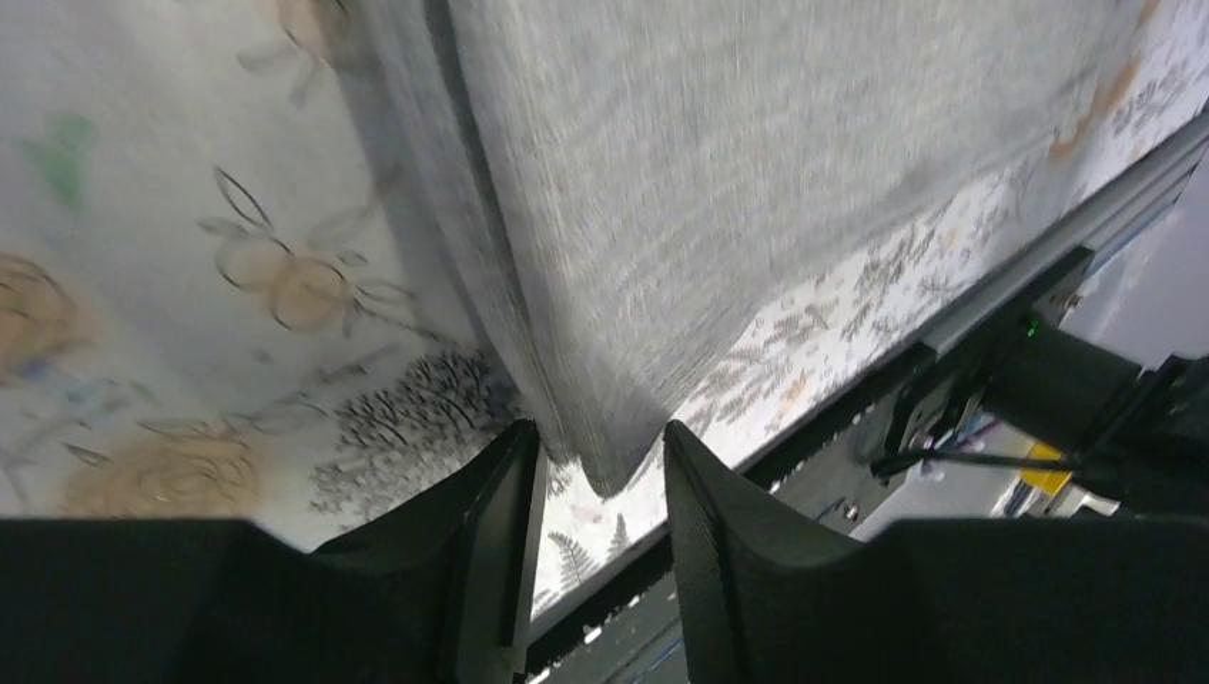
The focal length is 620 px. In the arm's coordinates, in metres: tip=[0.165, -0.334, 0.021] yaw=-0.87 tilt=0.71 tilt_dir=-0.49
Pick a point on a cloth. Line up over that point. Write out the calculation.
Cloth: pixel (669, 148)
Going straight down, the gripper lands at: (598, 425)
Offset right in the image ≈ 0.025 m
Offset up in the image ≈ 0.061 m
Image right, in the arm's axes = (cos(yaw), sin(yaw)) = (cos(-0.87), sin(-0.87)) = (0.645, -0.764)
Image up, in the arm's axes = (-sin(yaw), cos(yaw)) = (0.764, 0.645)
Move = offset right * image right + offset up * image up = 0.025 * (0.645, -0.764) + 0.061 * (0.764, 0.645) = (0.063, 0.020) m
Goal = tip + move = (0.165, -0.334) + (0.063, 0.020) = (0.228, -0.314) m
Distance to move = sqrt(0.063^2 + 0.020^2) = 0.066 m
Lined up already (within 0.02 m)? 0.066 >= 0.02, so no
